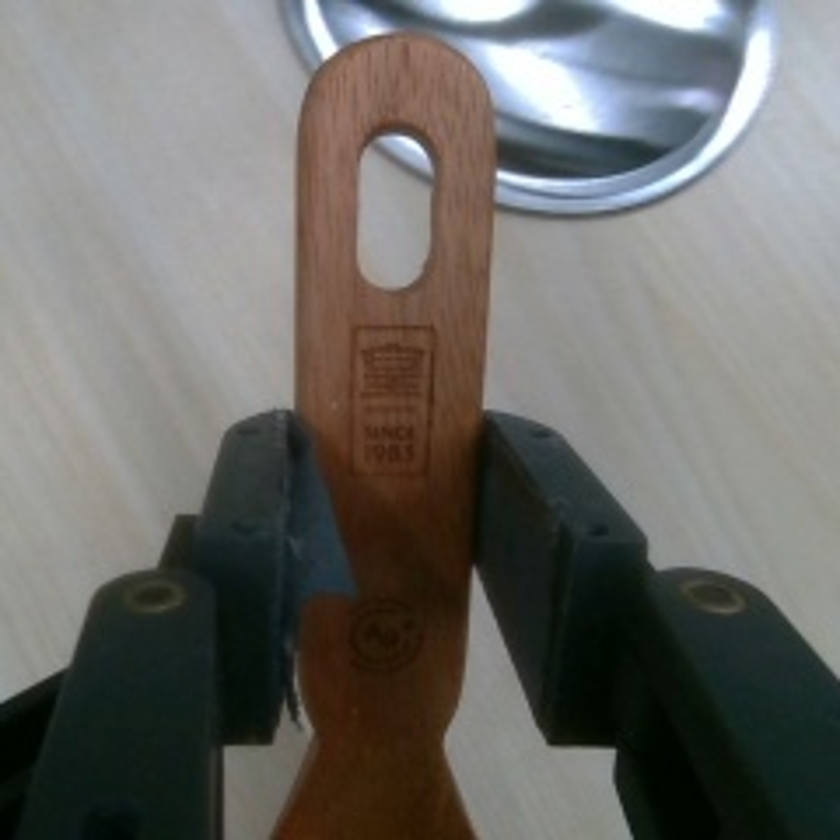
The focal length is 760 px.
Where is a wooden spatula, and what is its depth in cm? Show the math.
Position in the image: (390, 344)
Edges: (314, 435), (479, 440)
Apparent size = √((479 − 314)² + (440 − 435)²) = 165 px
Actual size ≈ 2.0 cm
Depth = focal length × actual size ÷ apparent size = 760 × 2.0 ÷ 165 = 9.2 cm
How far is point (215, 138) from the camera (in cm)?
19.4
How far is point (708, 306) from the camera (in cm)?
20.4
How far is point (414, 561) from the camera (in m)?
0.094
